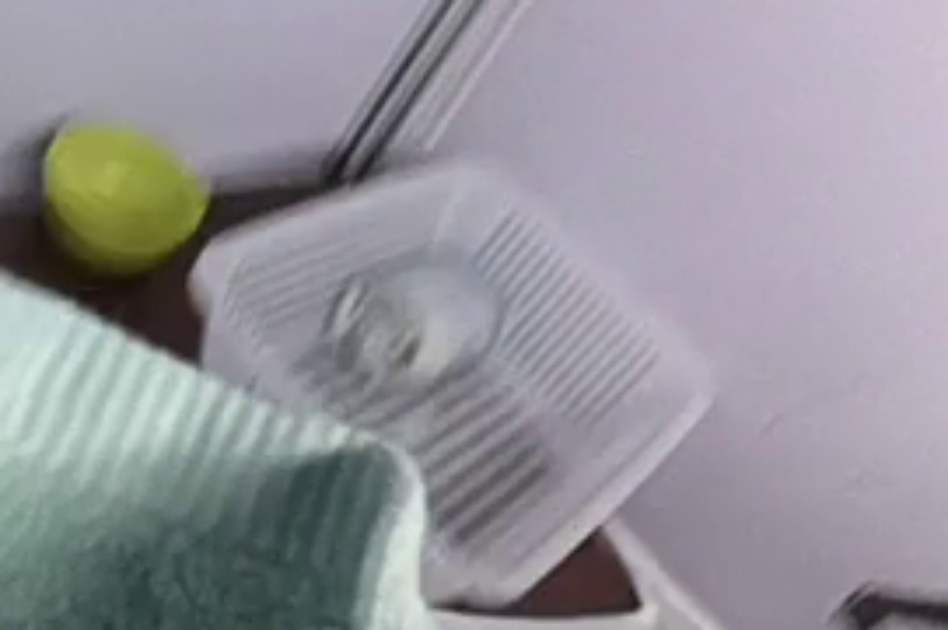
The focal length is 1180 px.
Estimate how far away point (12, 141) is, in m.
0.751
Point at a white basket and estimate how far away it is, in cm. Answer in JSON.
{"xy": [536, 439], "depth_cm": 87.0}
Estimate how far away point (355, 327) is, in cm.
81.4
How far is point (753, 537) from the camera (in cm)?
84.9
